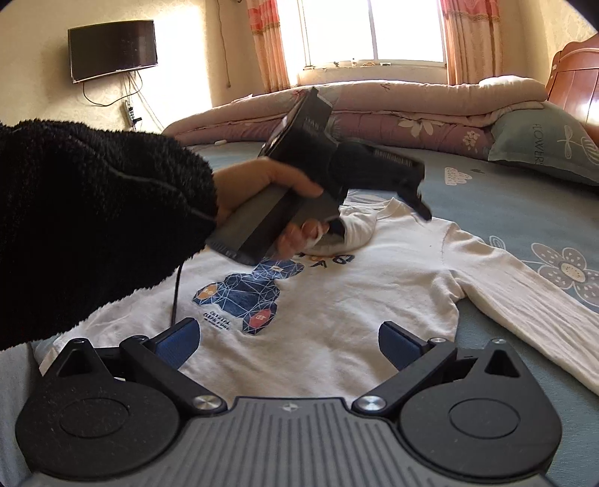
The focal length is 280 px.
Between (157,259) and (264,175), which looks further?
(264,175)

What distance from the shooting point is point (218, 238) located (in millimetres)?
205

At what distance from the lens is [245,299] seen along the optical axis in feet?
0.975

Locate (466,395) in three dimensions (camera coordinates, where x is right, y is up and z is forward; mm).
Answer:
(43, -33, 51)

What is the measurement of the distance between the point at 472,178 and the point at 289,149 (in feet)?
1.726

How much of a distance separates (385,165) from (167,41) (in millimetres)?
2490

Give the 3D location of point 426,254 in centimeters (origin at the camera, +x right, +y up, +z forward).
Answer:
(16.6, 0.3, 31.0)

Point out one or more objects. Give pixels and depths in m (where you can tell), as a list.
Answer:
- black fleece sleeve [94,217]
- white long-sleeved shirt [337,292]: 0.284 m
- TV [112,48]: 1.214 m
- teal pillow [543,146]

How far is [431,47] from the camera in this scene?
1655 mm

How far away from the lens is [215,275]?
1.113ft

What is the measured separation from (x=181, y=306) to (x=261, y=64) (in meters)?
2.811

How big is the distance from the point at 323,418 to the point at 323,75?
2783mm

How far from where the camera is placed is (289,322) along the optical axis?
10.26 inches

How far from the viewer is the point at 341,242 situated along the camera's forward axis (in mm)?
337

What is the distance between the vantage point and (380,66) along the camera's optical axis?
6.310ft

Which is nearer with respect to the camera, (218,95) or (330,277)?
(330,277)

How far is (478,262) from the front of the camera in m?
0.286
